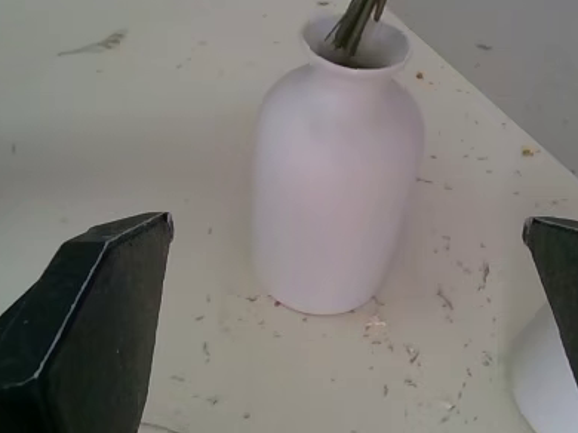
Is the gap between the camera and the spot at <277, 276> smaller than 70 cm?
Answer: Yes
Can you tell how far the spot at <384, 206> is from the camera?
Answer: Maybe 26.2 cm.
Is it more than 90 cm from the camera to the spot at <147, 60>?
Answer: No
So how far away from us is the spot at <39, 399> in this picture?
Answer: Around 6.0 cm.
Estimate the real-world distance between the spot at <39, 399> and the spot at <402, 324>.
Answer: It's about 27.1 cm.
